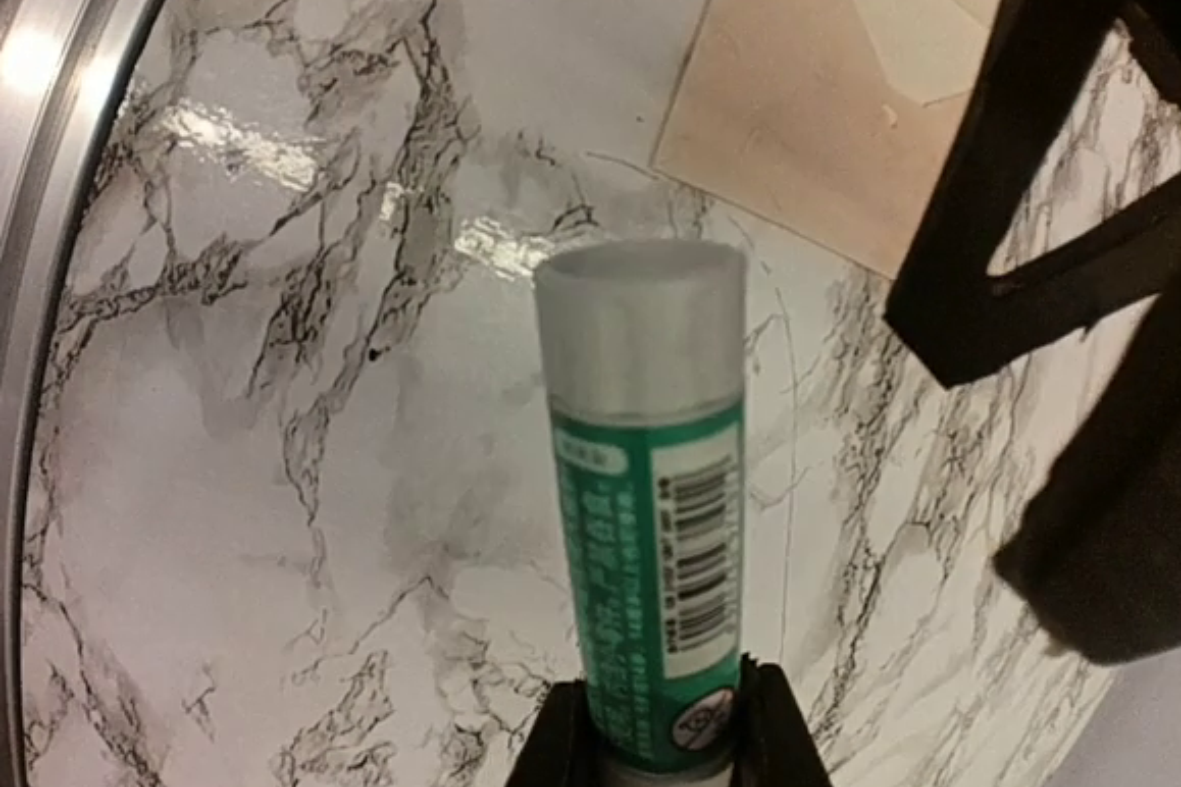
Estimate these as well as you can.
<question>Were the two exactly the same model, which would appear tinier in this gripper's view, the small white cap at (641, 319) or the envelope? Format: JSON</question>
<answer>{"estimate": "the envelope"}</answer>
<question>Which side of the envelope would you tap to send it toward the middle of the picture, right or left? Format: JSON</question>
<answer>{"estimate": "right"}</answer>
<question>In a depth map coloured red for near and blue for far, would the envelope be bluer than the small white cap at (641, 319)? Format: JSON</question>
<answer>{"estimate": "yes"}</answer>
<question>Which way, right or left in the camera's view, would the small white cap at (641, 319) move if kicked on the side turned away from the envelope? Format: JSON</question>
<answer>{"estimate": "right"}</answer>
<question>If this photo were flipped upside down, would the small white cap at (641, 319) appear below the envelope? Format: JSON</question>
<answer>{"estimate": "no"}</answer>
